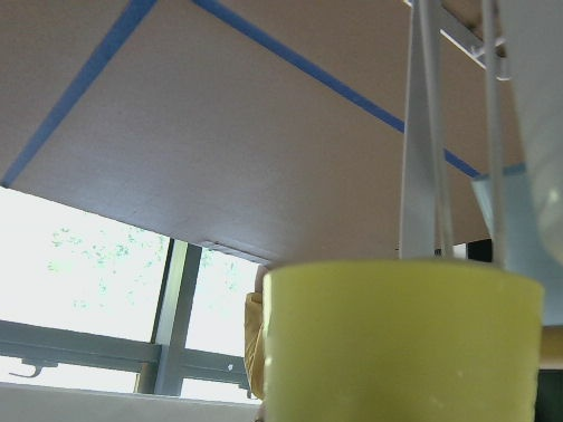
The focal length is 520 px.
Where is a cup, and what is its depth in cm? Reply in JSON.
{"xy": [402, 362], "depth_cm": 8.7}
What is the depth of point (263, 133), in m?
0.39
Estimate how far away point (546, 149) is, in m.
0.09
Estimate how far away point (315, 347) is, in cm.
9.3
